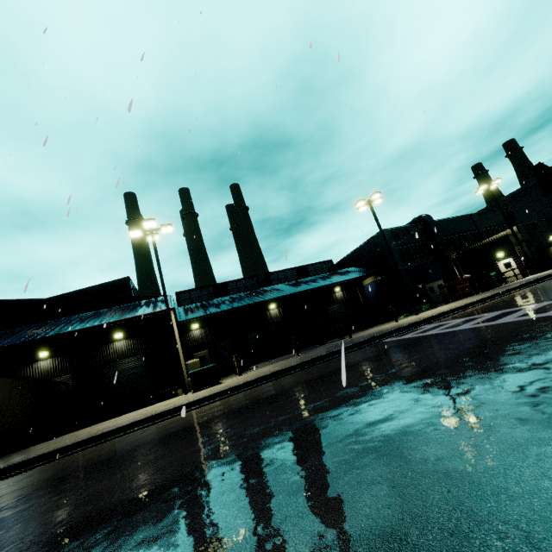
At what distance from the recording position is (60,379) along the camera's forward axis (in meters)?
20.8

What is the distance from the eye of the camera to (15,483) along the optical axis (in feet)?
23.2

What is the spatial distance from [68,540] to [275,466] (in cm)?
240

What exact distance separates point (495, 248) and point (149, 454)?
35705mm

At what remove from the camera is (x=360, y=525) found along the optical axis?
75.6 inches

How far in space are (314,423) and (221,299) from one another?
27.5 meters

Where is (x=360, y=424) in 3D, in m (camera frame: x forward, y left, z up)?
(3.74, -1.14, -2.02)

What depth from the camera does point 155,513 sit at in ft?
10.00

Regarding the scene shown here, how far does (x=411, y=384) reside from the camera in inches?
190

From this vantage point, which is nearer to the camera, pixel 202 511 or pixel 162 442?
pixel 202 511

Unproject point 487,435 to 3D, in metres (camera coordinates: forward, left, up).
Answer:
(2.54, -1.94, -1.46)

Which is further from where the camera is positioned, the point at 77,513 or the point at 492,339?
the point at 492,339

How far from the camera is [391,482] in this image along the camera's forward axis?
229 centimetres

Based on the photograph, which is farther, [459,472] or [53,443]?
[53,443]

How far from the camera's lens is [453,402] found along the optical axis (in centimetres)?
351

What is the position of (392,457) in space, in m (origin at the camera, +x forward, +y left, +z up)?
(2.67, -1.12, -1.76)

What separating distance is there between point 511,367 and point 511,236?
31341 millimetres

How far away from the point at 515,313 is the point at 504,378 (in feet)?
22.8

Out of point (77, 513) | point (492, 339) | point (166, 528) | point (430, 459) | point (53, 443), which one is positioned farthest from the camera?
point (53, 443)

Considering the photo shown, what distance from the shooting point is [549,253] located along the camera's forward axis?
27844 mm

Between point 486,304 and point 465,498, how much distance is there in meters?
16.5

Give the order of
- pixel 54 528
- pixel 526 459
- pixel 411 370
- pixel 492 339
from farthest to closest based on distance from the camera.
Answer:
1. pixel 492 339
2. pixel 411 370
3. pixel 54 528
4. pixel 526 459

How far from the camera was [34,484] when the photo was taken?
20.7 ft
